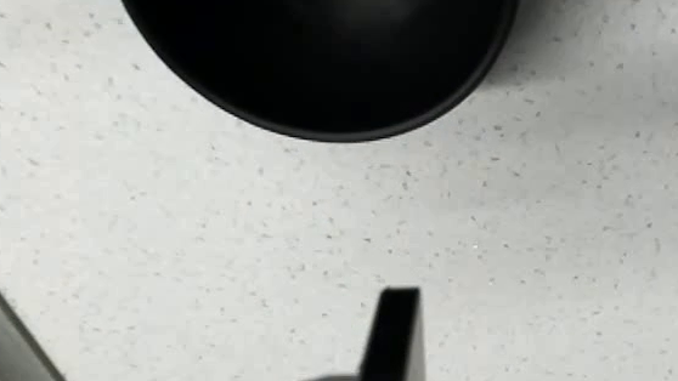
<question>The spot at pixel x=101, y=248 closer than 20 centimeters to the lens?
[A] No
[B] Yes</question>
<answer>[A] No</answer>
<question>Who's farther from the camera here, the spot at pixel x=574, y=66 or the spot at pixel x=37, y=102?
[A] the spot at pixel x=574, y=66
[B] the spot at pixel x=37, y=102</question>
<answer>[B] the spot at pixel x=37, y=102</answer>
<question>Need depth of the spot at pixel x=273, y=301 from the camera.
[A] 188.0 centimeters
[B] 91.4 centimeters
[C] 44.4 centimeters
[D] 21.6 centimeters</question>
<answer>[C] 44.4 centimeters</answer>
<question>how far is it the spot at pixel x=273, y=301 to the spot at pixel x=534, y=266
[A] 35.9 centimeters
[B] 7.8 centimeters
[C] 13.0 centimeters
[D] 21.6 centimeters</question>
<answer>[C] 13.0 centimeters</answer>
<question>Is the spot at pixel x=120, y=148 in excess of 20 centimeters from the lens?
[A] No
[B] Yes</question>
<answer>[B] Yes</answer>
<question>So how far is the spot at pixel x=574, y=66 from the spot at pixel x=37, y=102?
[A] 22.2 centimeters
[B] 34.7 centimeters</question>
<answer>[A] 22.2 centimeters</answer>
<question>What distance is there between the spot at pixel x=120, y=148 and the spot at pixel x=292, y=323?
[A] 22.1 centimeters
[B] 11.9 centimeters</question>
<answer>[B] 11.9 centimeters</answer>
